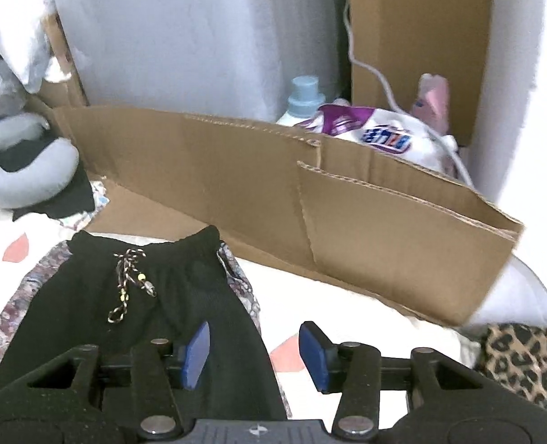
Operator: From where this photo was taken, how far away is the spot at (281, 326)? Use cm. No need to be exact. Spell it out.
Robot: Forty-two centimetres
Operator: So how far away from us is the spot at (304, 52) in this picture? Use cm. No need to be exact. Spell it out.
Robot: Fifty-one centimetres
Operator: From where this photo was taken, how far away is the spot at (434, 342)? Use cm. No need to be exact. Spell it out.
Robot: Thirty-five centimetres
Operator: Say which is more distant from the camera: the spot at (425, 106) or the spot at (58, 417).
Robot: The spot at (425, 106)
